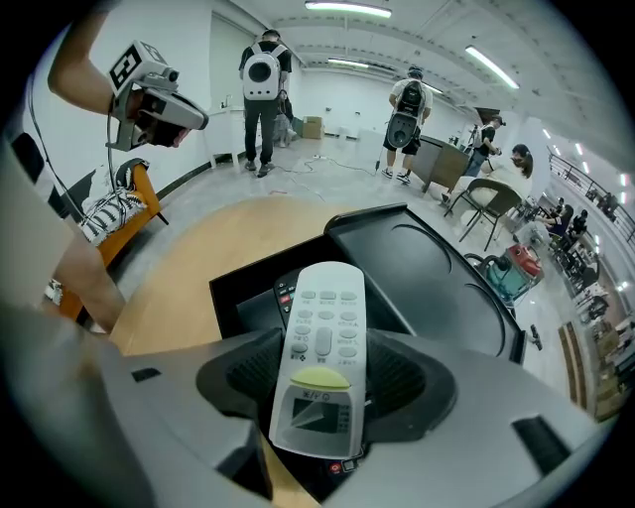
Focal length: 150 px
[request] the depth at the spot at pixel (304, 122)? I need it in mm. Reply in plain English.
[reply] Looking through the camera, the spot at pixel (304, 122) is about 3543 mm away.
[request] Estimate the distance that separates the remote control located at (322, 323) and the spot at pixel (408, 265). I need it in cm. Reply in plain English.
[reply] The vector from the remote control located at (322, 323) to the spot at pixel (408, 265) has a length of 10.1 cm.
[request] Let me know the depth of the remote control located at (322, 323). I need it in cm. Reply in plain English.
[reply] The estimated depth of the remote control located at (322, 323) from the camera is 9.2 cm.
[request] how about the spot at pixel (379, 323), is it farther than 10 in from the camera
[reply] No.
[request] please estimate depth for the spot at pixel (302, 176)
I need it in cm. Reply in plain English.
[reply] The spot at pixel (302, 176) lies at roughly 161.1 cm from the camera.
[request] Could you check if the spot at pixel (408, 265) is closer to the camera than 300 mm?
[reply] Yes.
